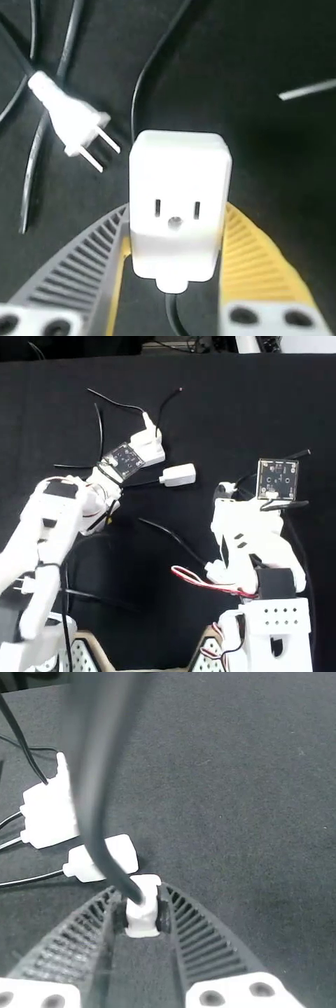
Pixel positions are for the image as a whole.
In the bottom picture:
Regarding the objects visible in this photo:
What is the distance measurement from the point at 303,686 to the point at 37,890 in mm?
309

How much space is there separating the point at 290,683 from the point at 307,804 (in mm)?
143

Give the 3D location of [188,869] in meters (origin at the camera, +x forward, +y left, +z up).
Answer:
(0.241, -0.015, -0.022)

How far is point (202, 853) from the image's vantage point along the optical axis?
24.6 centimetres

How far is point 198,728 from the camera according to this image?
30.4cm

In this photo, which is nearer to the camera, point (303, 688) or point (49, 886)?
point (49, 886)

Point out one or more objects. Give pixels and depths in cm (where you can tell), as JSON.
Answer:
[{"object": "small white plug", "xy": [143, 916]}, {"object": "free socket", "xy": [122, 853], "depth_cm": 24.1}]

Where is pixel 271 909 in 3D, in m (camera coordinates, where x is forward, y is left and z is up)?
(0.225, -0.072, -0.048)

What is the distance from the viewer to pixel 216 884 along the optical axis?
9.18 inches

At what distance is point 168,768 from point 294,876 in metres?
0.138

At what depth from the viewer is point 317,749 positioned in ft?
0.914

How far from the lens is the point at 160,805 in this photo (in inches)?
10.58

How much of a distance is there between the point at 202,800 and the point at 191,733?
77mm

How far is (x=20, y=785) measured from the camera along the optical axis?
29.3 centimetres

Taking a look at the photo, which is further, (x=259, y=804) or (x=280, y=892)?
(x=259, y=804)

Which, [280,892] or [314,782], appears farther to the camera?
[314,782]

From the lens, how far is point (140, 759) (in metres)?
0.294

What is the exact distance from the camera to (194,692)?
32.7 cm
